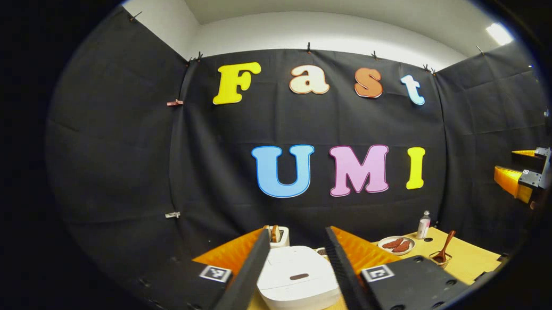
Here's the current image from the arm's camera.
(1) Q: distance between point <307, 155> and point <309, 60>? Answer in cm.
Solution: 68.1
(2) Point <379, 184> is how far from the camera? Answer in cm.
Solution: 80.5
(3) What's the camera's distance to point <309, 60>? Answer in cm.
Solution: 90.1
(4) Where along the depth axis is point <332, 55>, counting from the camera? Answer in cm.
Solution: 88.4
